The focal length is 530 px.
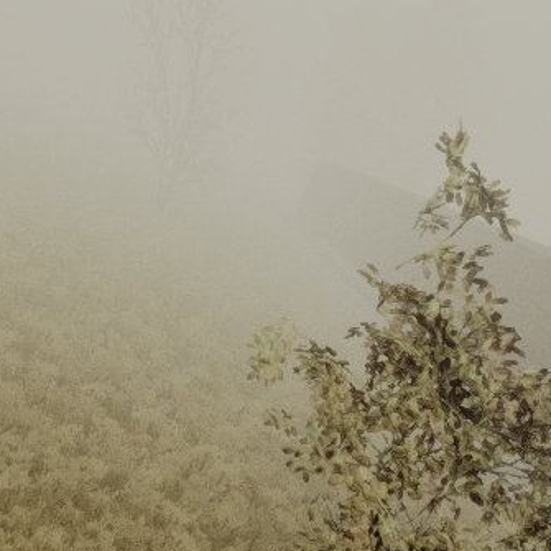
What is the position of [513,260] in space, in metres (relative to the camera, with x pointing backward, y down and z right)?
(-16.92, -0.26, 6.86)

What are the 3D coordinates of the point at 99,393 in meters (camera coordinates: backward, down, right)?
(-9.07, 2.16, -3.22)

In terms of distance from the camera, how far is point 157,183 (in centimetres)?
3401

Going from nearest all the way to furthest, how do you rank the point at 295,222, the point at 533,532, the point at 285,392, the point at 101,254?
the point at 533,532, the point at 285,392, the point at 101,254, the point at 295,222

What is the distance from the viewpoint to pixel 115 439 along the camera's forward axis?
7649 millimetres

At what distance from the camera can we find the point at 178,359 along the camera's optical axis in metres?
11.5

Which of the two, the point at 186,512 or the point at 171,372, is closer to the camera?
the point at 186,512

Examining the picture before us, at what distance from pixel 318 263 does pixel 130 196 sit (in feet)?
35.6

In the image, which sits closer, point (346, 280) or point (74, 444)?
point (74, 444)

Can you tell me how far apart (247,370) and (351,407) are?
31.1 ft

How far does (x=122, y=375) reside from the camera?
985cm

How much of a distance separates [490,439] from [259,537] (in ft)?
14.6

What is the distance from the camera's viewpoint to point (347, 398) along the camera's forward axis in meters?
3.78

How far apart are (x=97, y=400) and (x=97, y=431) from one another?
1048mm

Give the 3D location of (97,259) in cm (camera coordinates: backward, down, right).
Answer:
(-1638, -49, -567)

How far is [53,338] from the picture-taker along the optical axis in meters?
10.2

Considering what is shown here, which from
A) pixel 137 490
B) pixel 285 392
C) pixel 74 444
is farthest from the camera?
pixel 285 392

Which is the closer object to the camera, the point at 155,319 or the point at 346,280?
the point at 155,319

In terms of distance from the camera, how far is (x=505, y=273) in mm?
16994

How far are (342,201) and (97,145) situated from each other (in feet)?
63.2
